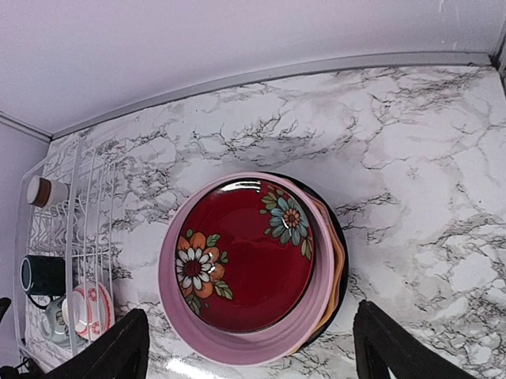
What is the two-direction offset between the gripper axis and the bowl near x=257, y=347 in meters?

right: 0.01, down: 0.15

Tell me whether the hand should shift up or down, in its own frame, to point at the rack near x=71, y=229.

down

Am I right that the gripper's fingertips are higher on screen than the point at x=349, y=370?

yep

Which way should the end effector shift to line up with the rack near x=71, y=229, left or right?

left

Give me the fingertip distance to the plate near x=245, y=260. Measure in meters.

0.18

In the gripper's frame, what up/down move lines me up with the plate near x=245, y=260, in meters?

down: 0.10

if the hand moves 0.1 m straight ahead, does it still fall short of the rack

yep

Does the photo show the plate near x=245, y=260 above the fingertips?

yep

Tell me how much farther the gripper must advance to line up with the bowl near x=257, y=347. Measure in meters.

0.07

